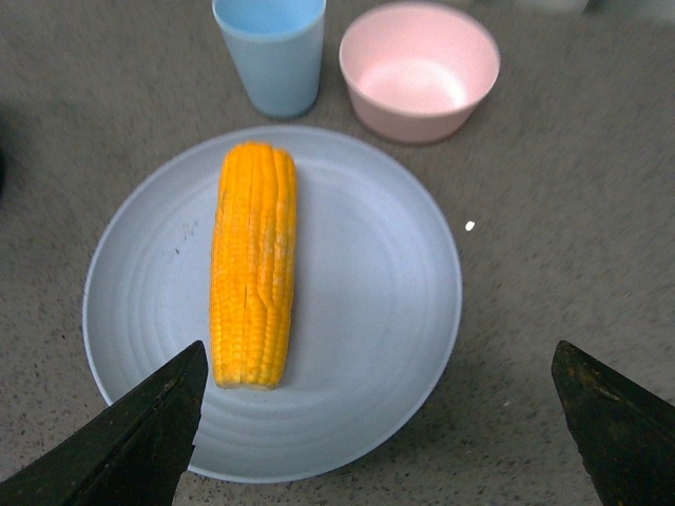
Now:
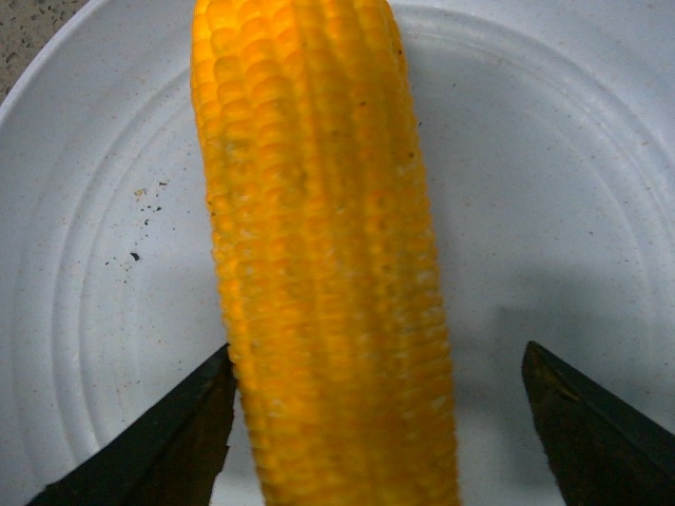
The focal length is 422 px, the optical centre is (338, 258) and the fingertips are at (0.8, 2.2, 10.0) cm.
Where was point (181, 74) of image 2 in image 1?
[213, 181]
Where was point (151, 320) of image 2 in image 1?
[178, 278]
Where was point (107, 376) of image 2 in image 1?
[151, 302]
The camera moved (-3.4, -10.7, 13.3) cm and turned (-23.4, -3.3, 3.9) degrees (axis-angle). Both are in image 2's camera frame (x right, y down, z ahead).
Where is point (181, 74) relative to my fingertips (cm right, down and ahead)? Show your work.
Same point in image 1: (213, 181)
Lens distortion: small
Without the rotation = (213, 181) rotated by (23.4, 3.3, -3.9) degrees = (208, -10)
Parallax in y = -10 − 74 = -84 px
Pixels from centre = -10 − 258 = -268 px
Depth = (focal length × move down − pixels from centre × move ahead) / parallax = (422 × (-10.7) − (-268) × 13.3) / (-84) = (-4515.4 − (-3564.4)) / (-84) = -951 / (-84) = 11.3 cm
Right of the camera = (x − centre x) × depth / focal length = (181 − 338) × 11.3 / 422 = -4.2 cm
Down from the camera = (y − centre y) × depth / focal length = (74 − 258) × 11.3 / 422 = -4.9 cm
Offset = (right, down, depth) − fingertips = (-4.2, -4.9, 11.3) − (0.8, 2.2, 10.0) = (-5.0, -7.1, 1.3) cm
Would closing now pinch that exact spot? no
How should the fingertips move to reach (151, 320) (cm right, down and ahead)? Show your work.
Same point in image 1: (178, 278)
Lens distortion: small
Without the rotation = (178, 278) rotated by (23.4, 3.3, -3.9) degrees = (192, 111)
Parallax in y = 111 − 320 = -209 px
Pixels from centre = 111 − 258 = -147 px
Depth = (focal length × move down − pixels from centre × move ahead) / parallax = (422 × (-10.7) − (-147) × 13.3) / (-209) = (-4515.4 − (-1955.1)) / (-209) = -2560.3 / (-209) = 12.3 cm
Right of the camera = (x − centre x) × depth / focal length = (151 − 338) × 12.3 / 422 = -5.5 cm
Down from the camera = (y − centre y) × depth / focal length = (320 − 258) × 12.3 / 422 = 1.8 cm
Offset = (right, down, depth) − fingertips = (-5.5, 1.8, 12.3) − (0.8, 2.2, 10.0) = (-6.3, -0.4, 2.3) cm
Would closing now pinch that exact spot? no
